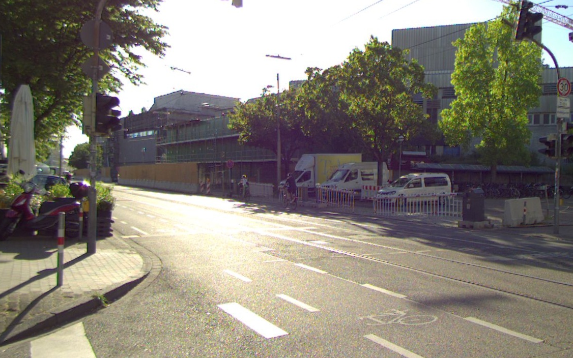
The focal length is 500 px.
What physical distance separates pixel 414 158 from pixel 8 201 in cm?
4683

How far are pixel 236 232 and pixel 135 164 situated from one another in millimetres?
65605

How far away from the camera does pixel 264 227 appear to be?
14683mm

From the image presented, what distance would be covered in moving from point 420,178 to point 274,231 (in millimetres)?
17215

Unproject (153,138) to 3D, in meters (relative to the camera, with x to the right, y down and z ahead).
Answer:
(-21.01, -6.16, 80.32)

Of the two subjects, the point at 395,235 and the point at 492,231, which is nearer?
the point at 395,235

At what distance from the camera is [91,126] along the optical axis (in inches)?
383

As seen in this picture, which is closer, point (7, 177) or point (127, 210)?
point (7, 177)

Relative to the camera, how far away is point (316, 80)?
32193mm

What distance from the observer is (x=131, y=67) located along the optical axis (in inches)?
949

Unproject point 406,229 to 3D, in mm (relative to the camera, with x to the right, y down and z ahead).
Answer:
(3701, 1475, 15249)

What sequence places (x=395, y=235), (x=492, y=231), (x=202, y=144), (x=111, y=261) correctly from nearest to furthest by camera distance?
(x=111, y=261), (x=395, y=235), (x=492, y=231), (x=202, y=144)

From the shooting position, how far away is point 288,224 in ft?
53.2

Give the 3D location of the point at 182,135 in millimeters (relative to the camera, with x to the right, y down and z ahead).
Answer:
(-14276, -5879, 70053)

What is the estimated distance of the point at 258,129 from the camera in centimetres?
4077

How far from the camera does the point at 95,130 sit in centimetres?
991

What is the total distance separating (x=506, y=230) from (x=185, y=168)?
4006cm

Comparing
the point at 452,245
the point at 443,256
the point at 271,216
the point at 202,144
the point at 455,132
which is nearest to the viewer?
the point at 443,256

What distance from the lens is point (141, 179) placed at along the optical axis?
234ft

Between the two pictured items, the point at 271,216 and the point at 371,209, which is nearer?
the point at 271,216

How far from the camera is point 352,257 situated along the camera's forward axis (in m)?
9.78

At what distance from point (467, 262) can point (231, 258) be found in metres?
4.43

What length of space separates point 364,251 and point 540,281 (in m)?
3.58
